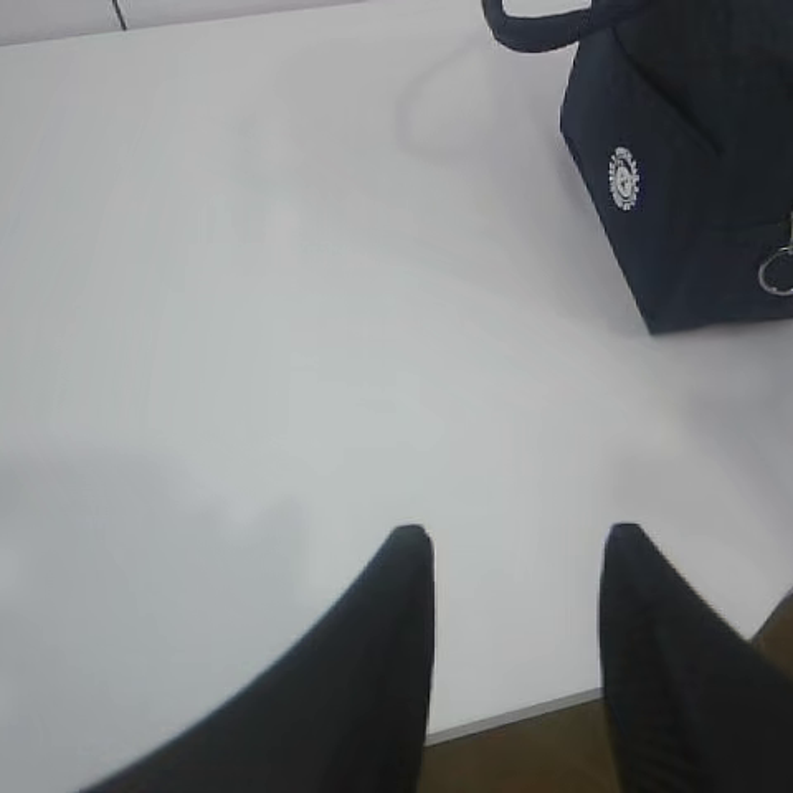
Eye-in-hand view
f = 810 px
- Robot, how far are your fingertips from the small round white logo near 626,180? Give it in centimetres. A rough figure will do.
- Approximately 32 centimetres.
